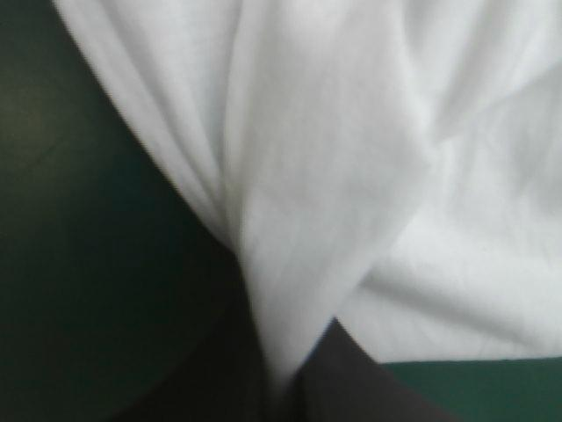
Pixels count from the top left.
camera-to-T-shirt at pixel x=352, y=133 distance: 11cm
measured distance the T-shirt at pixel x=352, y=133 to the spot at pixel x=528, y=277: 7cm
depth of the spot at pixel x=495, y=366: 13cm
camera-to-spot at pixel x=34, y=390 distance: 12cm
measured distance the spot at pixel x=34, y=390 to the spot at pixel x=495, y=366: 13cm
the spot at pixel x=220, y=209 distance to camera: 11cm
